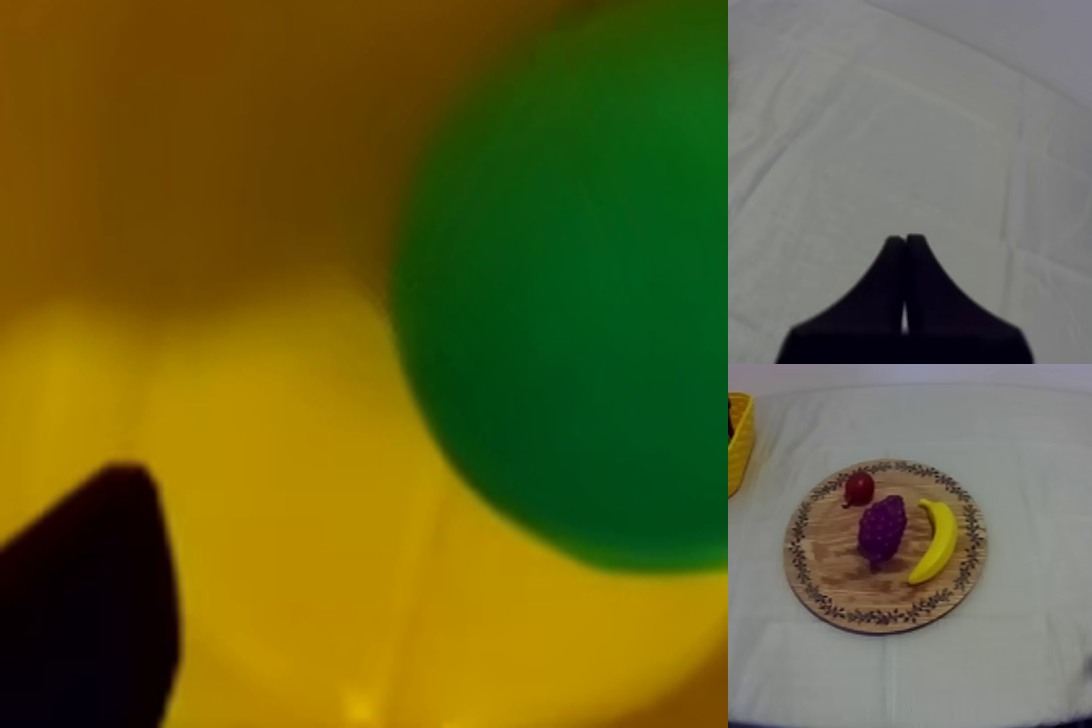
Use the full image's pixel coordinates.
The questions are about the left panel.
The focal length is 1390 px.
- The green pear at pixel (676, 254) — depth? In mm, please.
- 143 millimeters
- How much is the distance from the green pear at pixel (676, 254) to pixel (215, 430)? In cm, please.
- 9.1 centimeters
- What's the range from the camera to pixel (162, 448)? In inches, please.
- 8.3 inches
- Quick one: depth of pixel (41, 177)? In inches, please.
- 7.2 inches
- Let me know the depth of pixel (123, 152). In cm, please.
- 19.1 centimeters
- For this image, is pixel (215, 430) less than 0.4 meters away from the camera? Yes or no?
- yes
